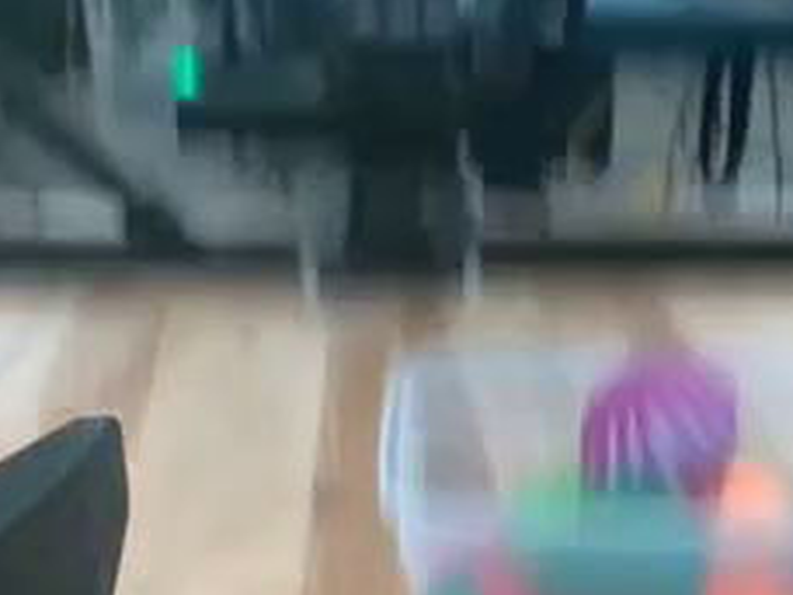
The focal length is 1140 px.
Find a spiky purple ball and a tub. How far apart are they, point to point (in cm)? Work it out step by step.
Spiky purple ball: at (662, 426), depth ~ 37.0 cm
Tub: at (634, 551), depth ~ 31.9 cm
Difference in the image plane ~ 3.5 cm
Depth difference = 37.0 - 31.9 = 5.1 cm
Distance = sqrt(difference in the image plane**2 + depth difference**2) = sqrt(3.5**2 + 5.1**2) = 6.2 cm
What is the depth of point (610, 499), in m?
0.373
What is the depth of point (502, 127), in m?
1.086
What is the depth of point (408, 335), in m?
0.671
